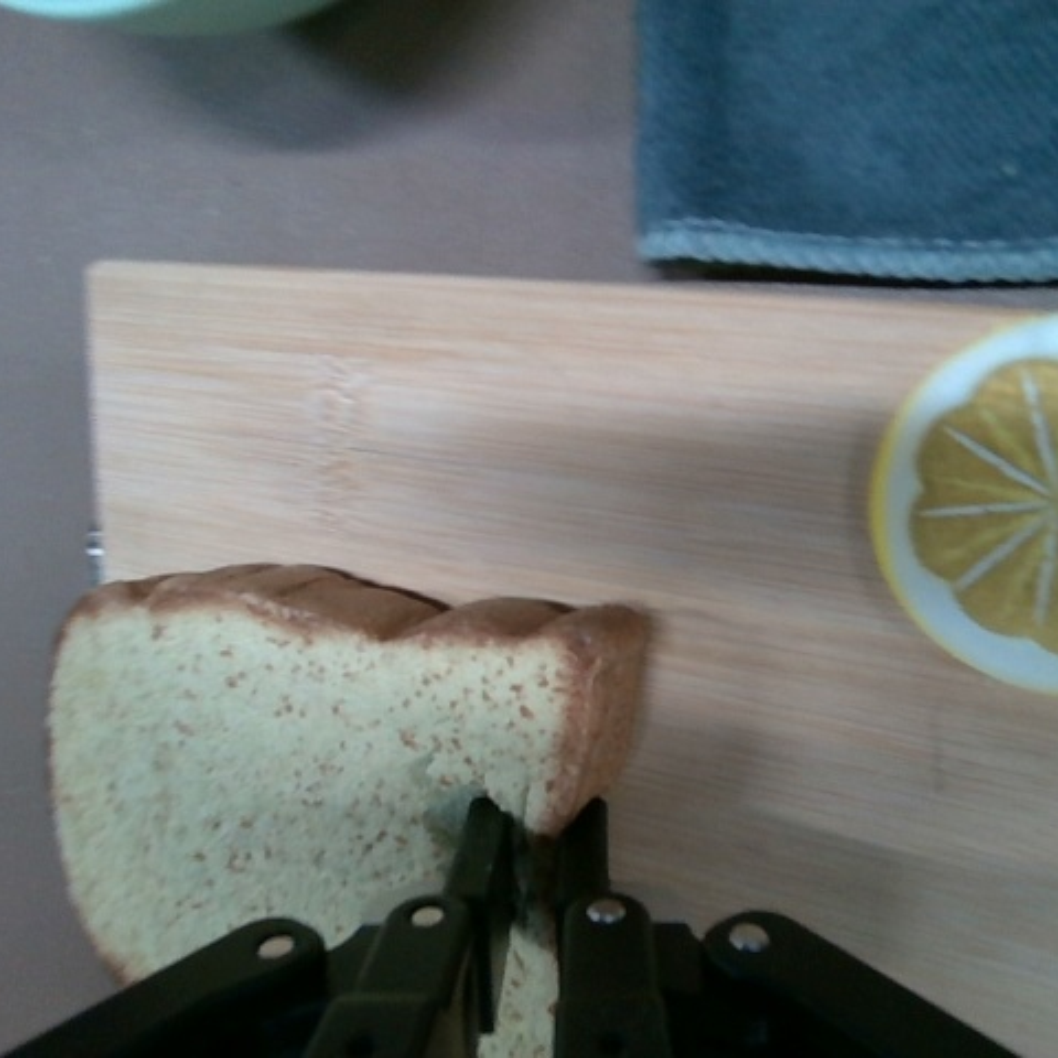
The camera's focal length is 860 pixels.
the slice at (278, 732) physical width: 66 millimeters
